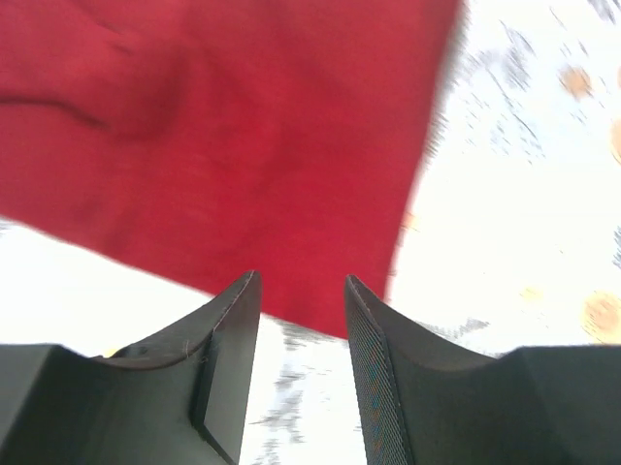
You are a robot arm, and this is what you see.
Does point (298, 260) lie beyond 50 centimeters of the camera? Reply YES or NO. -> NO
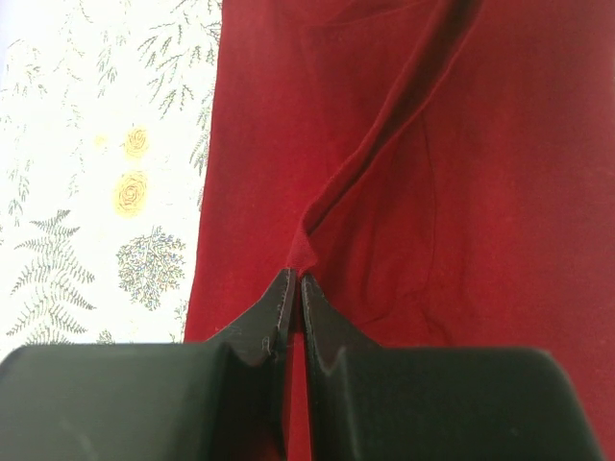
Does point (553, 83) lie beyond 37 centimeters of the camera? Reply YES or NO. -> NO
